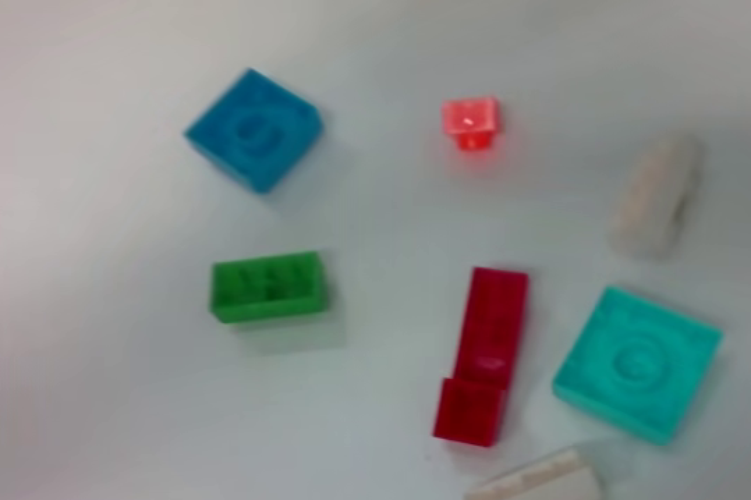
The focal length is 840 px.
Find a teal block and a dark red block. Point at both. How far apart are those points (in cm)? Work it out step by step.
Teal block: at (638, 365), depth ≈ 21.4 cm
Dark red block: at (482, 355), depth ≈ 22.4 cm
Gap across the image ≈ 3.9 cm
Depth gap = 22.4 − 21.4 = 1.0 cm
Distance = √(gap across the image² + depth gap²) = √(3.9² + 1.0²) = 4.0 cm
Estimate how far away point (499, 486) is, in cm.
21.3
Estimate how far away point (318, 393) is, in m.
0.239
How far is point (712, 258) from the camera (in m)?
0.234
